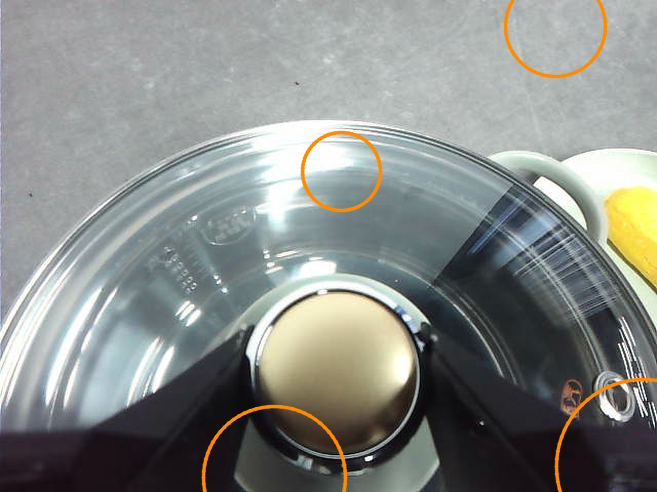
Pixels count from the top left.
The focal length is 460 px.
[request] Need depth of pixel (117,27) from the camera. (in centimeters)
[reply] 41.7cm
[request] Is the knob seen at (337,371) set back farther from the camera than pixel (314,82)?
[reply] no
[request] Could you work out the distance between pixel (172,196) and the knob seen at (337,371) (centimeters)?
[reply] 10.1cm
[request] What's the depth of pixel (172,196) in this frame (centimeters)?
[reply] 17.1cm
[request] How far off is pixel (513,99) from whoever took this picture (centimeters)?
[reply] 40.8cm
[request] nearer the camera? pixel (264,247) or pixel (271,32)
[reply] pixel (264,247)
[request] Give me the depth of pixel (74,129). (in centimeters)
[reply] 37.4cm
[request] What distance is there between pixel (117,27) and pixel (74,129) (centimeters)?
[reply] 11.2cm
